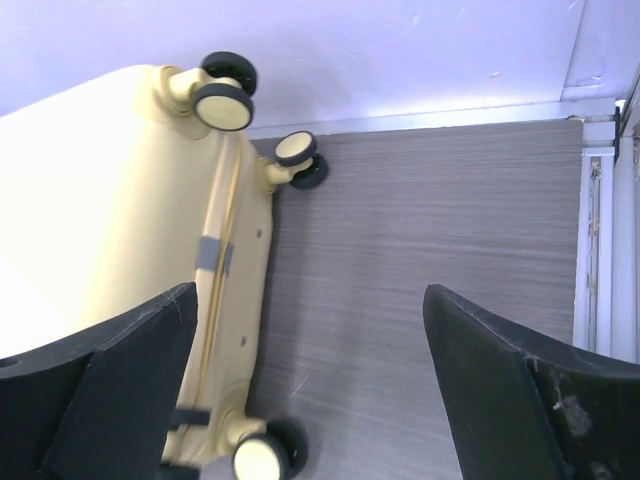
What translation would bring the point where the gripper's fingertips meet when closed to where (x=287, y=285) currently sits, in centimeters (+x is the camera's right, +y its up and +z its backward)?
(-2.9, -3.0, -31.1)

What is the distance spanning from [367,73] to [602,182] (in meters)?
0.259

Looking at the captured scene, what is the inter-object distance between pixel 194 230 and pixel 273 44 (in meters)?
0.238

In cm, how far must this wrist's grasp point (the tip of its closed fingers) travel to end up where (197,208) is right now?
23.2

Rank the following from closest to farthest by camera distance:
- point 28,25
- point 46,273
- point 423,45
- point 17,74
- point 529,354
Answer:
1. point 529,354
2. point 46,273
3. point 423,45
4. point 28,25
5. point 17,74

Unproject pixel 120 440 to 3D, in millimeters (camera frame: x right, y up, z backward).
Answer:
(-45, -45, -90)

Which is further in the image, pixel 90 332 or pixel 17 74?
pixel 17 74

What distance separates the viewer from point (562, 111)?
39.5 cm

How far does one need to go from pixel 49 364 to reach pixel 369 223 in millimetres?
389

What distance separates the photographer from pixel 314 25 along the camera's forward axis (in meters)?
0.397

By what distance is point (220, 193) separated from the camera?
37.6cm

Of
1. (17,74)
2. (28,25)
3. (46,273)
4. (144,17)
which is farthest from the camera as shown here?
(17,74)

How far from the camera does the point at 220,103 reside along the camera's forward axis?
1.117ft

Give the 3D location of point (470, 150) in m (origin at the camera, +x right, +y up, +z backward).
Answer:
(0.169, 0.102, -0.423)

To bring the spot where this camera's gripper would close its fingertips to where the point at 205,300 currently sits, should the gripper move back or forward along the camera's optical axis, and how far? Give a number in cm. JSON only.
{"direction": "forward", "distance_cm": 18.0}

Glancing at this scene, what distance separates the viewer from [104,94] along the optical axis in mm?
347

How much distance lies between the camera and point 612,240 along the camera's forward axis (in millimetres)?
333

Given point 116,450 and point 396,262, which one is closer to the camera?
point 116,450

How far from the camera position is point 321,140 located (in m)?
0.523

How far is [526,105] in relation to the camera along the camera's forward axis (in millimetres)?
412

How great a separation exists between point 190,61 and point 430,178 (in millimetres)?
335

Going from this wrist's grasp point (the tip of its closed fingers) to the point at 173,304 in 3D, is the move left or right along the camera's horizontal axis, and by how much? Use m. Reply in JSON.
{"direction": "left", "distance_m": 0.042}

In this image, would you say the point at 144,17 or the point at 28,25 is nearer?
the point at 144,17

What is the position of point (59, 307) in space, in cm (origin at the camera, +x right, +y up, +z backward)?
(-18.4, -4.5, -28.1)

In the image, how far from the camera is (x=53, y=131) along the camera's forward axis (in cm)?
35.8

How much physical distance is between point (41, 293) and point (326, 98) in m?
0.374

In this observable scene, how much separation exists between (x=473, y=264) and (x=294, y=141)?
0.242 meters
